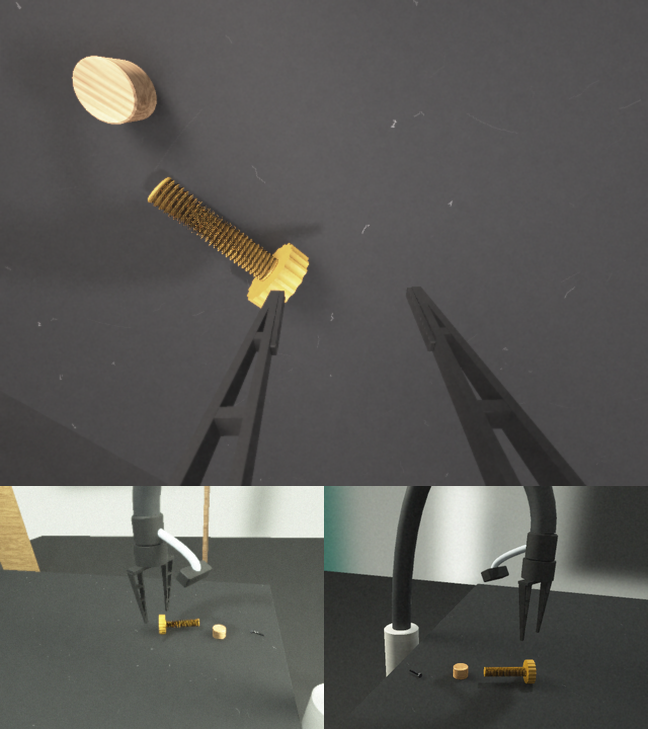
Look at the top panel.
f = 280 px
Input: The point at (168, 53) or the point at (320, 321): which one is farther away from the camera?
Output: the point at (320, 321)
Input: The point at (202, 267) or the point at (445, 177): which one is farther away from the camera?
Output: the point at (202, 267)
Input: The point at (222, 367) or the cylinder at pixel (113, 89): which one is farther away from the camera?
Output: the point at (222, 367)
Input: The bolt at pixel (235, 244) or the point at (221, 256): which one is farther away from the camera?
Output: the point at (221, 256)
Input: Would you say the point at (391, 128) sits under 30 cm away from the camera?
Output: yes
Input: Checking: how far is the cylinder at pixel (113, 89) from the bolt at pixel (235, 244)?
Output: approximately 10.1 cm
